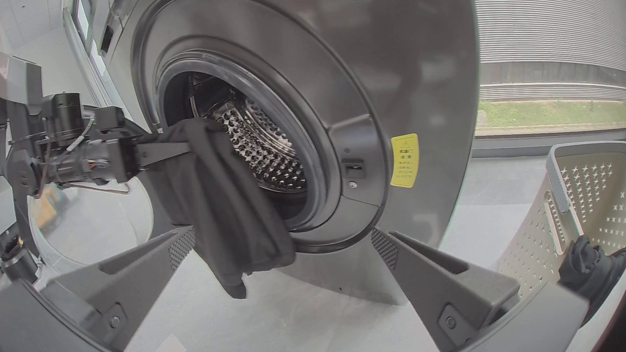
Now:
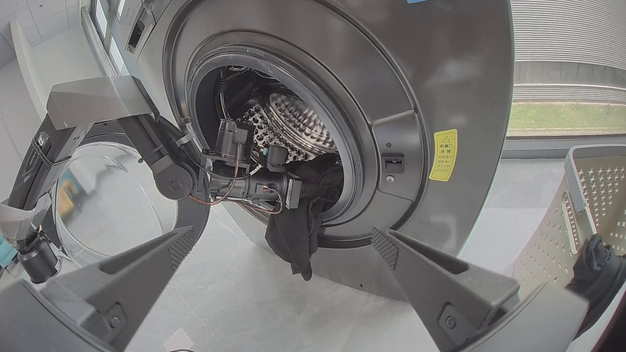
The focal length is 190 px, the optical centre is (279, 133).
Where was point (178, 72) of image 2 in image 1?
[147, 77]
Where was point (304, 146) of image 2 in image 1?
[280, 150]
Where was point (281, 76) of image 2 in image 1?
[236, 81]
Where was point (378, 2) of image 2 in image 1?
[324, 1]
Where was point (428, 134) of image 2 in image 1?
[386, 139]
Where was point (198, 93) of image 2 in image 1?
[166, 98]
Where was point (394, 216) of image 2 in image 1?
[362, 222]
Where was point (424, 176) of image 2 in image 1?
[386, 182]
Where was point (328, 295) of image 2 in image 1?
[308, 298]
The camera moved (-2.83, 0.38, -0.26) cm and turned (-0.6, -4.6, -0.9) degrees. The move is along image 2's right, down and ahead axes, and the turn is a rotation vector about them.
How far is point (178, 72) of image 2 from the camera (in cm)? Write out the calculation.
Same point in image 1: (147, 77)
Lens distortion: too large to triangulate
Depth by eye: about 29.7 cm
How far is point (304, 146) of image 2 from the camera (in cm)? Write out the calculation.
Same point in image 1: (280, 150)
Lens distortion: small
Without the rotation = (280, 150) rotated by (0.6, 4.6, 0.9) degrees = (295, 148)
Disparity in x = 295 - 304 = -9 px, too small to triangulate
Depth by eye: about 54.7 cm
